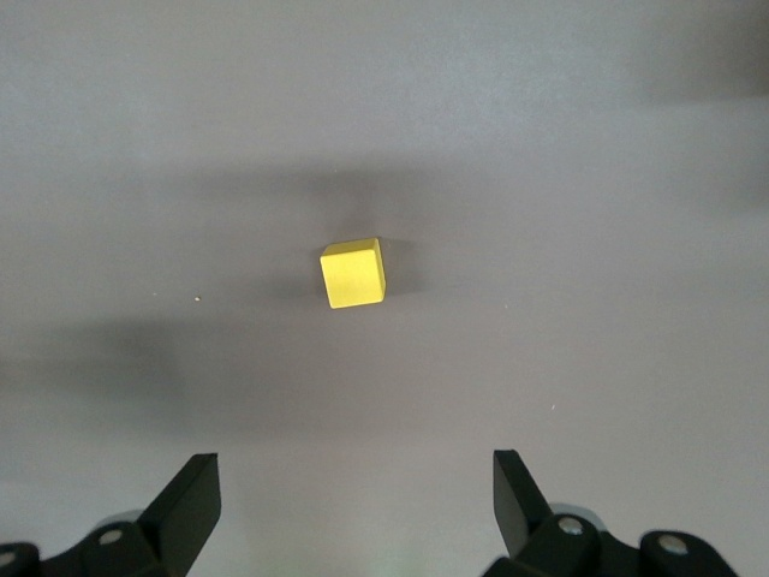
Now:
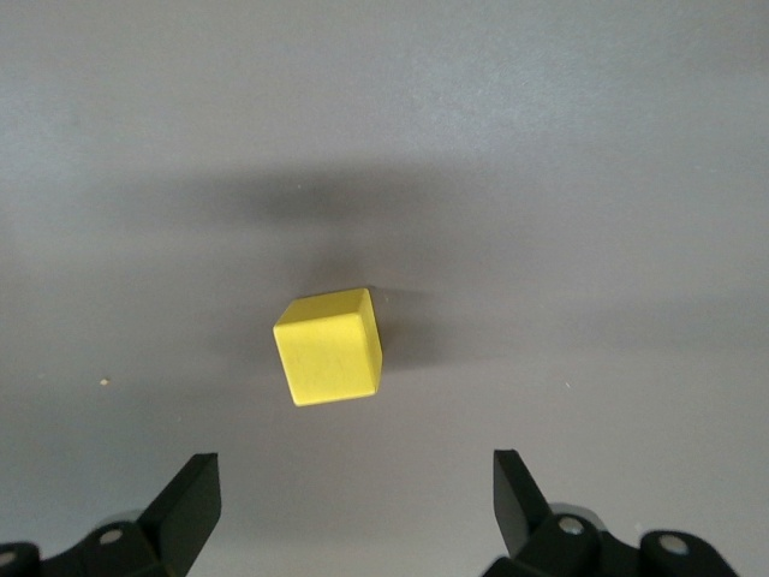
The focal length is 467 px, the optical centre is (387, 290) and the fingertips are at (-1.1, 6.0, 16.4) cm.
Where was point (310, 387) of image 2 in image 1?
[341, 296]
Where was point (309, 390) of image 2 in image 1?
[340, 298]
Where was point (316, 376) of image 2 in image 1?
[345, 289]
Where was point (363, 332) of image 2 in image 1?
[375, 262]
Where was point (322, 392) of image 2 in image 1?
[349, 300]
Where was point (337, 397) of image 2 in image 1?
[358, 303]
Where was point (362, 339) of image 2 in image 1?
[375, 266]
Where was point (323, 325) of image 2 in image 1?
[351, 257]
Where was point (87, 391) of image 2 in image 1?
[185, 305]
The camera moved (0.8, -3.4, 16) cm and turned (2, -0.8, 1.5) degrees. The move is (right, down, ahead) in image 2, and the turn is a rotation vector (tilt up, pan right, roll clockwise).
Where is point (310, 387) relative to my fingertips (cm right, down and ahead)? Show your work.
Same point in image 1: (341, 296)
Lens distortion: small
Corrected for the turn = (341, 296) rotated by (-2, 0.8, -1.5) degrees = (348, 313)
Shift in y = 313 - 387 = -74 px
Pixels from centre = 313 - 290 = 23 px
Depth = (focal length * move down - pixels from centre * move ahead) / shift = (467 * (-3.4) - 23 * 16) / (-74) = (-1587.8 - 368) / (-74) = -1955.8 / (-74) = 26.4 cm
Right of the camera = (x - centre x) * depth / focal length = (310 - 387) * 26.4 / 467 = -4.4 cm
Down from the camera = (y - centre y) * depth / focal length = (387 - 290) * 26.4 / 467 = 5.5 cm
From the fingertips = (right, down, depth) - fingertips = (-4.4, 5.5, 26.4) - (-1.1, 6.0, 16.4) = (-3.3, -0.5, 10.0) cm
Between the fingers? no
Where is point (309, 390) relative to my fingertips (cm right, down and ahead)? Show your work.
Same point in image 1: (340, 298)
Lens distortion: small
Corrected for the turn = (340, 298) rotated by (-2, 0.8, -1.5) degrees = (347, 315)
Shift in y = 315 - 390 = -75 px
Pixels from centre = 315 - 290 = 25 px
Depth = (focal length * move down - pixels from centre * move ahead) / shift = (467 * (-3.4) - 25 * 16) / (-75) = (-1587.8 - 400) / (-75) = -1987.8 / (-75) = 26.5 cm
Right of the camera = (x - centre x) * depth / focal length = (309 - 387) * 26.5 / 467 = -4.4 cm
Down from the camera = (y - centre y) * depth / focal length = (390 - 290) * 26.5 / 467 = 5.7 cm
From the fingertips = (right, down, depth) - fingertips = (-4.4, 5.7, 26.5) - (-1.1, 6.0, 16.4) = (-3.3, -0.3, 10.1) cm
Between the fingers? no
